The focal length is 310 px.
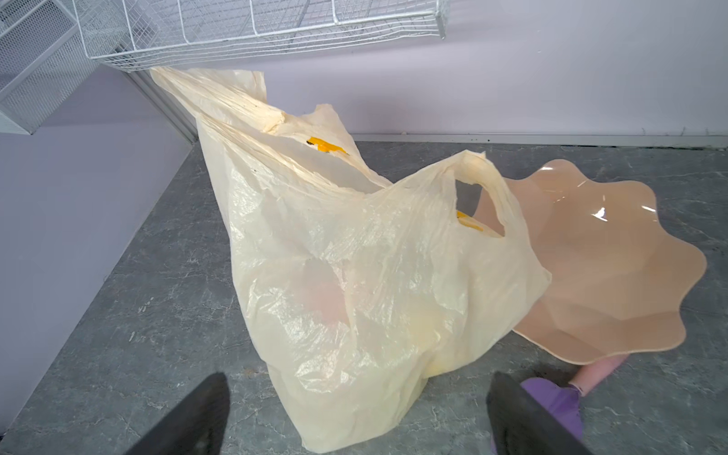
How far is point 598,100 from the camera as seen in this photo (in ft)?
1.619

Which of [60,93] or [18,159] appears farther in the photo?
[18,159]

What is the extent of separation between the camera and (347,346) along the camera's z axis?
0.893 feet

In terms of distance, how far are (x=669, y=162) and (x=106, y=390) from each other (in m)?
0.983

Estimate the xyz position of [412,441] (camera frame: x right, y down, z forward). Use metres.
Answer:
(0.060, 0.246, 0.387)

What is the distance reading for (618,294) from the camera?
0.387m

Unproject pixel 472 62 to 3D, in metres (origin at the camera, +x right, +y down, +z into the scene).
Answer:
(0.177, -0.255, 0.499)

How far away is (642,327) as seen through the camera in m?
0.341

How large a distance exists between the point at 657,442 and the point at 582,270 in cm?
18.0

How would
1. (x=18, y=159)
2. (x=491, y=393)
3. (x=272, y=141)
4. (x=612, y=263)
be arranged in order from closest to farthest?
(x=491, y=393), (x=272, y=141), (x=612, y=263), (x=18, y=159)

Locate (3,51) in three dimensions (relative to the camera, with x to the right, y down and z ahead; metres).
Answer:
(-0.576, -0.262, 0.464)

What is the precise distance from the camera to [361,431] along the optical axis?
32.1cm

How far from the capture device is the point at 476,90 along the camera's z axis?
537 mm

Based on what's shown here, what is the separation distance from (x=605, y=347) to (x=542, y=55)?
1.261 ft

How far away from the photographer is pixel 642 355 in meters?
0.370

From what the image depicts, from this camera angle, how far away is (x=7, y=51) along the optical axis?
18.35 inches

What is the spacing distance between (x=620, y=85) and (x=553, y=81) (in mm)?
90

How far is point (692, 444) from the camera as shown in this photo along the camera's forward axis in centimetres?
32.7

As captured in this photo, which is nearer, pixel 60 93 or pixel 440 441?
pixel 440 441

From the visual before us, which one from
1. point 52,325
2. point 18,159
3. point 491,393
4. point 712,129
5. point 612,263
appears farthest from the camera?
point 52,325

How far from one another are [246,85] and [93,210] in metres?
0.687

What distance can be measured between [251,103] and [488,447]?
0.427m
